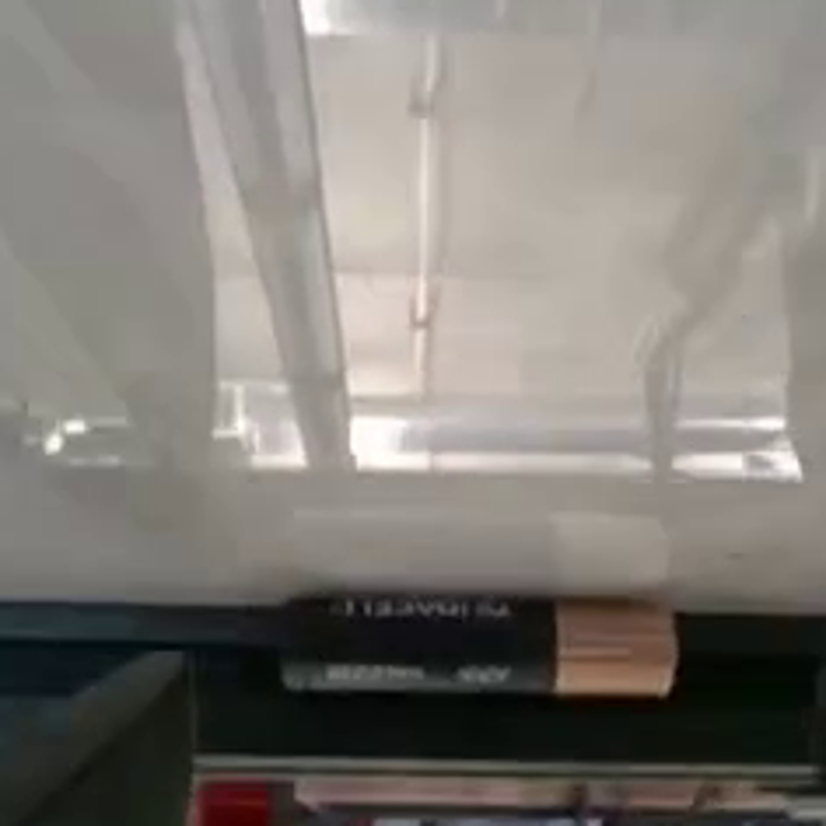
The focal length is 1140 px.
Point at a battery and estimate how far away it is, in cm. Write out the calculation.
Pixel: (372, 642)
Opposite edges: (284, 642), (673, 647)
Apparent size = sqrt((673 - 284)**2 + (647 - 642)**2) = 389 px
Physical size ~ 4.2 cm
Distance from the camera = focal length * physical size / apparent size = 1140 * 4.2 / 389 = 12.3 cm
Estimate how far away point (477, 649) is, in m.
0.122
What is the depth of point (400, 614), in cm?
12.4
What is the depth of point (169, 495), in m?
0.091
